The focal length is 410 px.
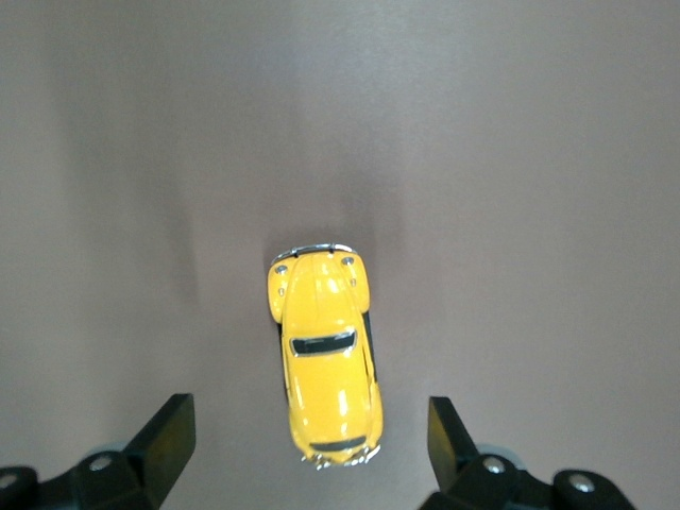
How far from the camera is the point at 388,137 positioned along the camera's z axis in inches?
7.91

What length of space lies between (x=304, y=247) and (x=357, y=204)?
34mm

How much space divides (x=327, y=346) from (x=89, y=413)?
0.438ft

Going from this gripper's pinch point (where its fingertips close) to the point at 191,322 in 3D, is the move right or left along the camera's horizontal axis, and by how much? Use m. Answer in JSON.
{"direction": "left", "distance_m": 0.065}

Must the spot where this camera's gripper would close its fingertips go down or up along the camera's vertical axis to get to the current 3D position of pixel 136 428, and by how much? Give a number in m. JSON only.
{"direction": "down", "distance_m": 0.029}

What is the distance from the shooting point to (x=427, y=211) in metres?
0.207

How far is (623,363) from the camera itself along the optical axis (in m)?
0.222

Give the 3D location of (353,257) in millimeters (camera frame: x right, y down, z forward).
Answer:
(5, 0, 188)

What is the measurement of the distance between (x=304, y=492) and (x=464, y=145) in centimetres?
20.1

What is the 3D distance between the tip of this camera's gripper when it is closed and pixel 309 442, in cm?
3.2

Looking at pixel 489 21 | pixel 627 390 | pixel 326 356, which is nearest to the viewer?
pixel 326 356

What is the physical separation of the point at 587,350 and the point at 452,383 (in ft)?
0.248

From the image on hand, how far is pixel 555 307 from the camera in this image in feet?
0.710

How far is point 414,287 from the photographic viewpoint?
0.211m

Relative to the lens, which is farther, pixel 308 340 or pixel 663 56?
pixel 663 56

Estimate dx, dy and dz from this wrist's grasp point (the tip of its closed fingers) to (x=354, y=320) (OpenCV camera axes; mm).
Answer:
(16, -32, 16)

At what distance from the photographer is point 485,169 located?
0.675 ft

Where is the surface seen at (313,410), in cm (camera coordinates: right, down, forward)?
(-1.3, 6.8, 18.0)

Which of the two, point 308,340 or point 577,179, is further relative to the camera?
point 577,179

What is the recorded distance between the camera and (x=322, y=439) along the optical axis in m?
0.183

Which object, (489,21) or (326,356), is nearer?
(326,356)

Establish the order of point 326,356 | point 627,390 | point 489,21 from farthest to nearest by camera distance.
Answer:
1. point 627,390
2. point 489,21
3. point 326,356

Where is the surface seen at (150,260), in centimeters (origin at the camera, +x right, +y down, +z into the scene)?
(-9.5, 0.2, 20.1)

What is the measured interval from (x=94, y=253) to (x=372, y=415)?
0.507 ft

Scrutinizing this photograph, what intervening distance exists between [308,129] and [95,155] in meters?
0.102

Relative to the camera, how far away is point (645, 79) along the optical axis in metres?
0.204

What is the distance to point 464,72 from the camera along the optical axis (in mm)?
199
